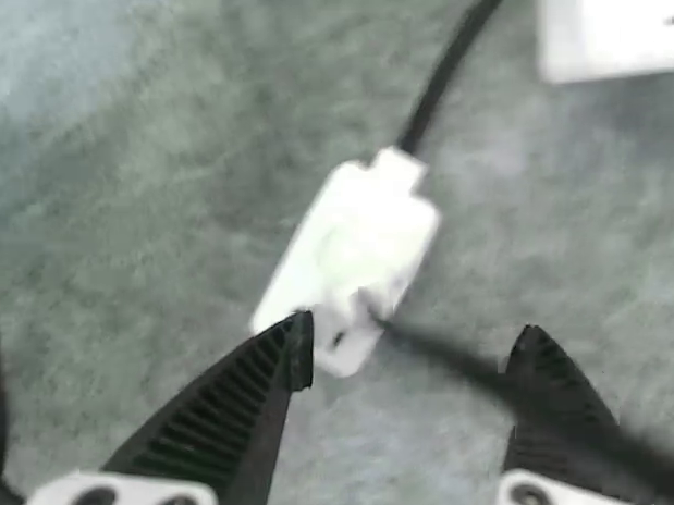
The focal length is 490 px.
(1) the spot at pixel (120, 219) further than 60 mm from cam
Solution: Yep
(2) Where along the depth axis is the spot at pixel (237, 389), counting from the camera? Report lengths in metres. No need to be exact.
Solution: 0.10 m
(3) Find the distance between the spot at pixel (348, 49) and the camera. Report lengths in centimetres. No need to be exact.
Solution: 12 cm
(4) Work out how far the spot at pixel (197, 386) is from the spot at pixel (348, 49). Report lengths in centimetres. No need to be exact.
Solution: 9 cm
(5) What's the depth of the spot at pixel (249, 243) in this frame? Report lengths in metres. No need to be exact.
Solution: 0.13 m
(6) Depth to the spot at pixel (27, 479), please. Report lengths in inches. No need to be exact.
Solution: 6 in
